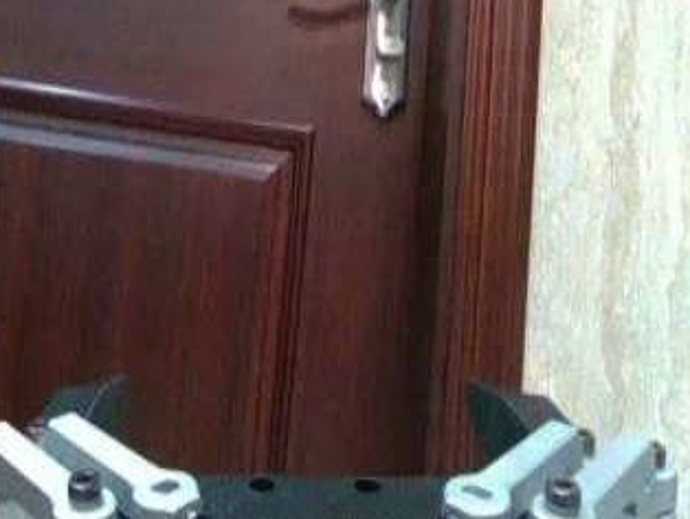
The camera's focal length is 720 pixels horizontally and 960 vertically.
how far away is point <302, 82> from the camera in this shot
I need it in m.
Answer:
0.729 meters
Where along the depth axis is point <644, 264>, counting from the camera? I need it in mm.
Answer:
671 millimeters
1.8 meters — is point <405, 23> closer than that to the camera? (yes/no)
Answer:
yes
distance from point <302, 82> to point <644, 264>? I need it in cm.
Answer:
34.2 centimeters
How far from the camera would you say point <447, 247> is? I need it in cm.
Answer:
65.3 centimeters
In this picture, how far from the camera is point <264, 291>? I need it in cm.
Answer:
72.2 centimeters
